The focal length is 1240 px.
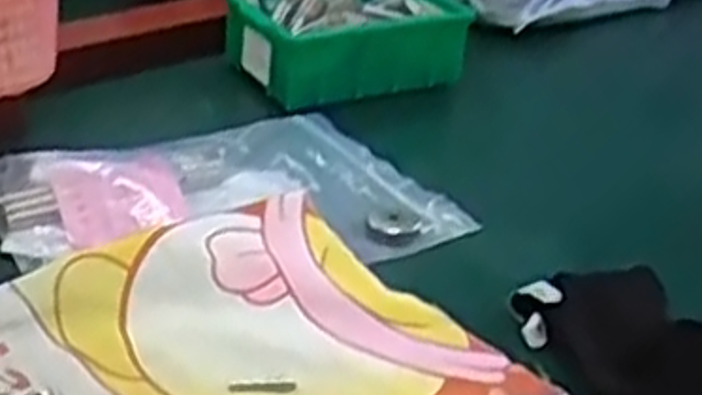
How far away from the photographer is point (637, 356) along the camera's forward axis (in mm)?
546

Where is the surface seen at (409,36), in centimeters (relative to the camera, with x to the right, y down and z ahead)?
(3.6, -10.1, 78.0)

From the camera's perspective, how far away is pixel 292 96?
775mm

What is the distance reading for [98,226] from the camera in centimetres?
62.4

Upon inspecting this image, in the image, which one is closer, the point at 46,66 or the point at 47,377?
the point at 47,377

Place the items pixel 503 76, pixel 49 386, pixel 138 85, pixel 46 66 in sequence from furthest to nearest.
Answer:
1. pixel 503 76
2. pixel 138 85
3. pixel 46 66
4. pixel 49 386

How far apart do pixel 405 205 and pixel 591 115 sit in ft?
1.629

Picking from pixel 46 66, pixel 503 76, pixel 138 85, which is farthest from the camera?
pixel 503 76

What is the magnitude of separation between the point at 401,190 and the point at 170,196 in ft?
0.439

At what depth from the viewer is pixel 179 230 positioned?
23.13 inches

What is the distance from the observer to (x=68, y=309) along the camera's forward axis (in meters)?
0.547

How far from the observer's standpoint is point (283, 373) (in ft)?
1.763

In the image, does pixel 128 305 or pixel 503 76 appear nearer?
pixel 128 305

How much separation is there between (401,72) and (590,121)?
1.275ft

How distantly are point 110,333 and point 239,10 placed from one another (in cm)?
30.7

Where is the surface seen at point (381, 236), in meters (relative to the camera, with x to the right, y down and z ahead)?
(0.016, 0.020, 0.653)

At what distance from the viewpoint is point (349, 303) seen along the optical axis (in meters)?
0.584

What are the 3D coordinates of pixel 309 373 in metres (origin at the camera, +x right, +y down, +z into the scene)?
(-0.018, 0.077, 0.539)

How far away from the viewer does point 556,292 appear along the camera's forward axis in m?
0.585

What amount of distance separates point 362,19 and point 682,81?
50.1 cm

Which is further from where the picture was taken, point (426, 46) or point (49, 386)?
point (426, 46)

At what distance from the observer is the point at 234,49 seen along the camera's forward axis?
0.813 m

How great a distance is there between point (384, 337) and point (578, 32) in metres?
0.528
